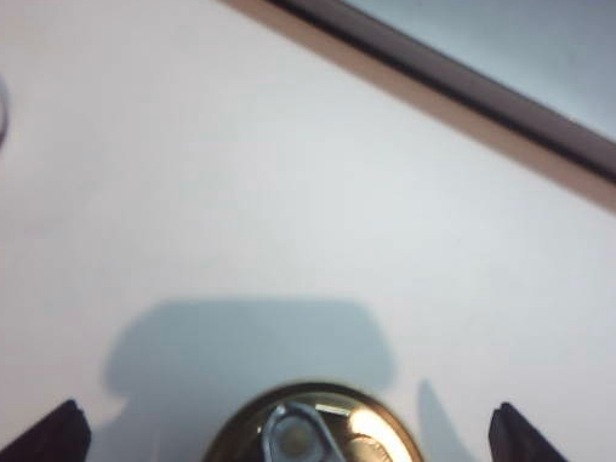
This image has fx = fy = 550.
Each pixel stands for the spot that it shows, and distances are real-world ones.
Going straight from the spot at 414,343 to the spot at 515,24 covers 12.1 centimeters.
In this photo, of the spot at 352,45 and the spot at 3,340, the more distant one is the spot at 352,45.
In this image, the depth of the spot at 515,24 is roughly 19.6 centimeters.
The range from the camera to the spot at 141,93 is 20.8 centimeters.
